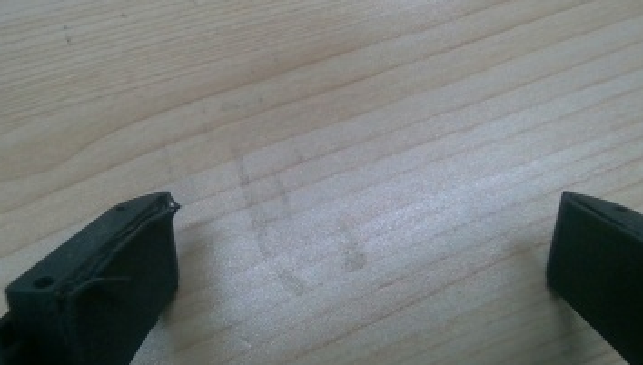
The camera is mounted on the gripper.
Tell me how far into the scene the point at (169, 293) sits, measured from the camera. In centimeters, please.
9.5 centimeters

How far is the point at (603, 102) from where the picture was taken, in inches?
4.8 inches

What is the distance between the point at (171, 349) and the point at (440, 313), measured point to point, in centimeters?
6.7 centimeters

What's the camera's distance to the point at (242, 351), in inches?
3.7 inches

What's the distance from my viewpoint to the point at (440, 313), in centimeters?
9.8 centimeters

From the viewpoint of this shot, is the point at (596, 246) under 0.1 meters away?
yes

